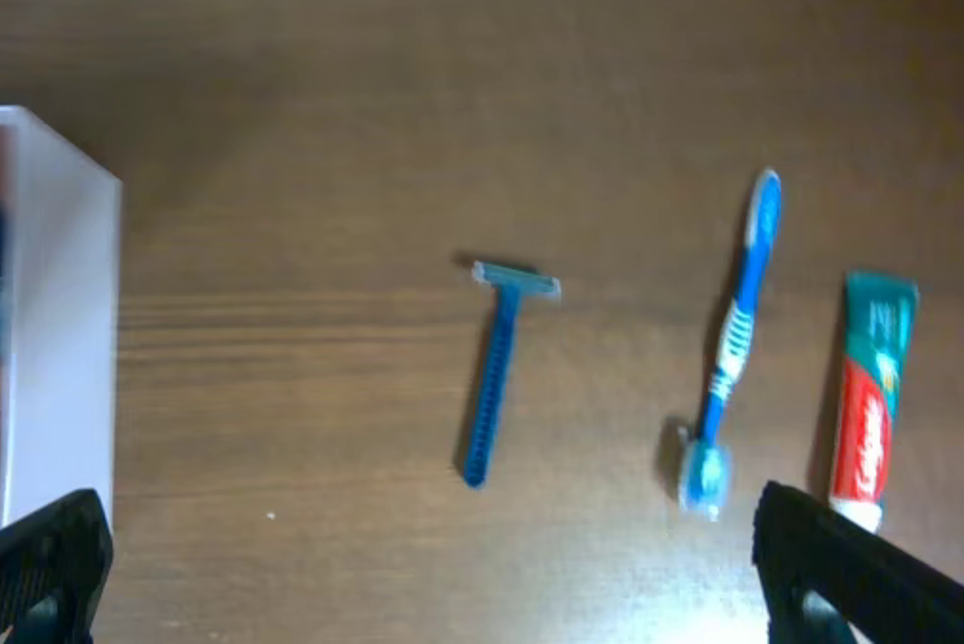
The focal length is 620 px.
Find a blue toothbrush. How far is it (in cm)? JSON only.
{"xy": [705, 480], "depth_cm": 30.7}
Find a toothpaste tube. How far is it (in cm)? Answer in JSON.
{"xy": [882, 297], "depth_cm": 33.5}
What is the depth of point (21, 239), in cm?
24.9
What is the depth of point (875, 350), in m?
0.325
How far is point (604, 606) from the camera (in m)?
0.318
